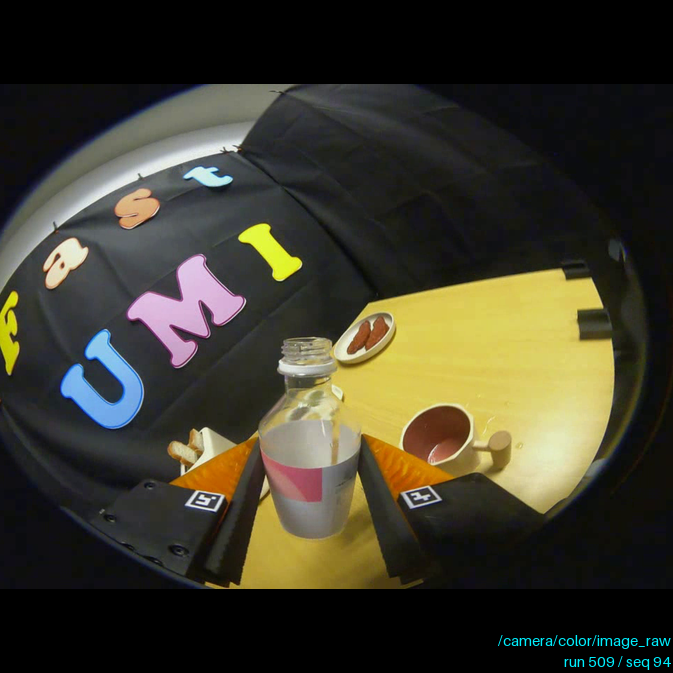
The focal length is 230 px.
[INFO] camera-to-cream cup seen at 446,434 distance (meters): 0.233
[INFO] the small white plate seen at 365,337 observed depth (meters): 0.681
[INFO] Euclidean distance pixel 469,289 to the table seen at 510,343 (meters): 0.303
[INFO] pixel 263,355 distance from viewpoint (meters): 0.747
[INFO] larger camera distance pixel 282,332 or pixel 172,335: pixel 282,332
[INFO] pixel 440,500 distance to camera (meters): 0.058
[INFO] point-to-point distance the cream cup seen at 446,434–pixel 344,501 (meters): 0.175
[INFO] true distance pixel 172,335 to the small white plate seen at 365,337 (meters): 0.596
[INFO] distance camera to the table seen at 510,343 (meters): 0.328
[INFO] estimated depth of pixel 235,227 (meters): 0.766
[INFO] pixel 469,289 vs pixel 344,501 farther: pixel 469,289
